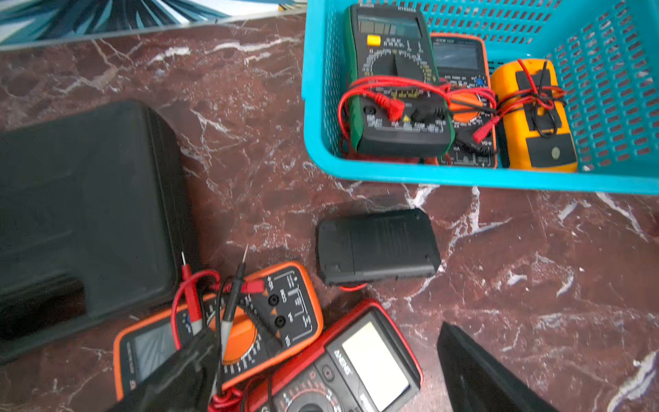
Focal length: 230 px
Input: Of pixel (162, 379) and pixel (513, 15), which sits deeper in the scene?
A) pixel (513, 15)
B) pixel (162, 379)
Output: A
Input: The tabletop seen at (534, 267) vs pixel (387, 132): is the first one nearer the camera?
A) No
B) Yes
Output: A
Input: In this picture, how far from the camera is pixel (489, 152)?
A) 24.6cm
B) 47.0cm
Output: A
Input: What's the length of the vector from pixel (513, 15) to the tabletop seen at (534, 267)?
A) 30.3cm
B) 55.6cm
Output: A
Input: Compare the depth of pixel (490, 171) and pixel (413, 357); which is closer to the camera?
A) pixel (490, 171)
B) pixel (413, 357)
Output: A
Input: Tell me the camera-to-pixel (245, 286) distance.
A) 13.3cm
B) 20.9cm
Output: B
